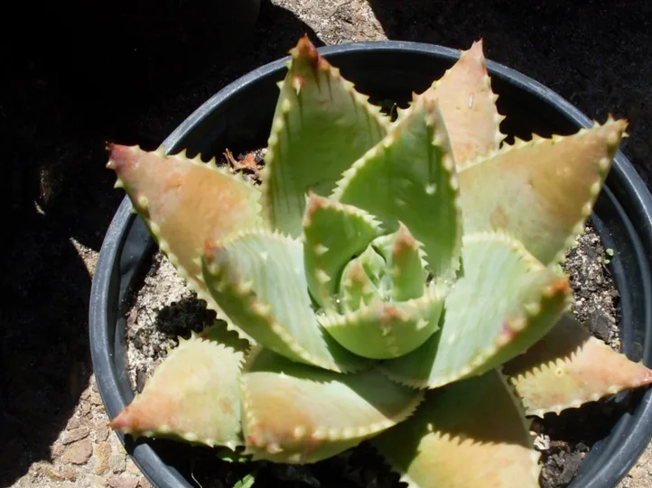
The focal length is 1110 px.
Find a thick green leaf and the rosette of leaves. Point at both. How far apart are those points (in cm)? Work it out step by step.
Thick green leaf: at (313, 135), depth ≈ 34.6 cm
Rosette of leaves: at (383, 290), depth ≈ 35.2 cm
Gap in the image plane ≈ 5.3 cm
Depth gap = 35.2 − 34.6 = 0.6 cm
Straight-line distance = √(gap in the image plane² + depth gap²) = √(5.3² + 0.6²) = 5.3 cm
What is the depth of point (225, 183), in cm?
35.8
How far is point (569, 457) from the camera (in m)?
0.400
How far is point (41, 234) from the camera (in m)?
0.525
